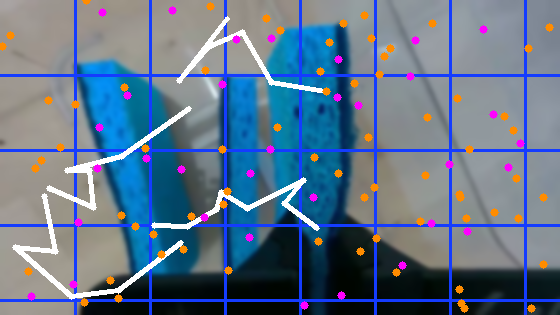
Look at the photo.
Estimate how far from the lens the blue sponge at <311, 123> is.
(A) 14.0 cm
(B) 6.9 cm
(B)

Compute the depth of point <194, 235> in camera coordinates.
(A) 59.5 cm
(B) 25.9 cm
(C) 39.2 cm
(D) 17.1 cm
(D)

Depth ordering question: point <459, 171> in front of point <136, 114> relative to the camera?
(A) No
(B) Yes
(A)

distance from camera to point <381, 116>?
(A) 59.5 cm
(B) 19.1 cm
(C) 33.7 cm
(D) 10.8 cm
(B)

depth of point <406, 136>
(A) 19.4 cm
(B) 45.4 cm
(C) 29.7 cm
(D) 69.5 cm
(A)

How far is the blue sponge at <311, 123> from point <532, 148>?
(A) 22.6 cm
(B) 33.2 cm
(A)

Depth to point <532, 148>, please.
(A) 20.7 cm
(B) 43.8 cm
(A)

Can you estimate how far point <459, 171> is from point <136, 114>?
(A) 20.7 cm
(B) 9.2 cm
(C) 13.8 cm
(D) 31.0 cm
(A)

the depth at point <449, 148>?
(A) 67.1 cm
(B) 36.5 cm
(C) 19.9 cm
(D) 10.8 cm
(C)

